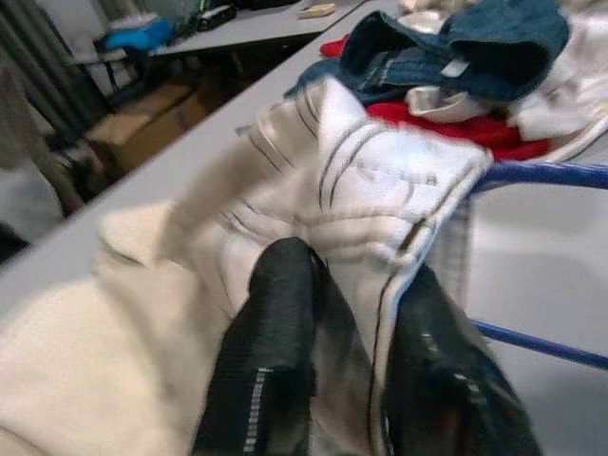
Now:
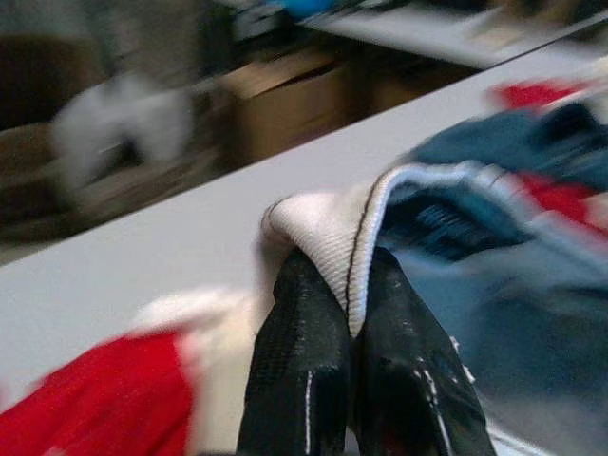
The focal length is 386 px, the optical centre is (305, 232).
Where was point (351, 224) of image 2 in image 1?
moved
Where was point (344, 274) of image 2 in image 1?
moved
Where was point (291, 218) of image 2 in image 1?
moved
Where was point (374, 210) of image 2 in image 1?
moved
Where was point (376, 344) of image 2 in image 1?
on the gripper
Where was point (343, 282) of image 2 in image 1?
moved
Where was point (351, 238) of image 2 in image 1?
moved
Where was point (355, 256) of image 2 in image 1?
moved
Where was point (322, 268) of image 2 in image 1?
moved
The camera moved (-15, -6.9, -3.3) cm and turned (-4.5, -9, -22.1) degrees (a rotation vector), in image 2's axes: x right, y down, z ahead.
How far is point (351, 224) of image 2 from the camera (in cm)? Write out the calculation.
Same point in image 1: it moved, so can't triangulate
Depth by eye ≈ 7.4 cm
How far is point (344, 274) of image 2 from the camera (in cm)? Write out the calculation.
Same point in image 1: it moved, so can't triangulate
Depth by eye ≈ 6.8 cm
